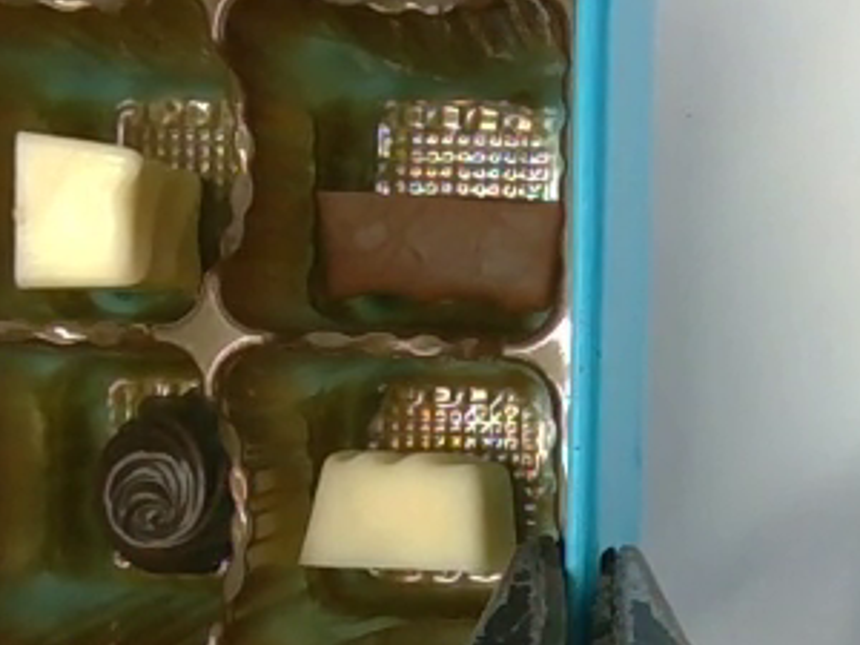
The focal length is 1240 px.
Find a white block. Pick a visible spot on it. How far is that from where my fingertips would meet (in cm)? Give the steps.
Where the fingertips would meet: pixel (582, 571), depth ≈ 15.0 cm
White block: pixel (411, 505), depth ≈ 17.0 cm
Forward = object depth − fingertip depth = 17.0 − 15.0 = 2.0 cm
Right of the fingertips ≈ -2.4 cm
Down from the fingertips ≈ -0.7 cm
Distance = √(forward² + right² + down²) = √(2.0² + (-2.4)² + (-0.7)²) = 3.2 cm
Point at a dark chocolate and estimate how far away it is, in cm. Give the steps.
Pixel: (167, 471)
Edges: (154, 400), (172, 571)
Size in the image = √((172 − 154)² + (571 − 400)²) = 172 px
Physical size ≈ 2.5 cm
Depth = focal length × physical size / size in the image = 1240 × 2.5 / 172 = 18.0 cm
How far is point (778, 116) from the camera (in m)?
0.240
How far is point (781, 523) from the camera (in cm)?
24.3
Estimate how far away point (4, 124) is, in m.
0.177
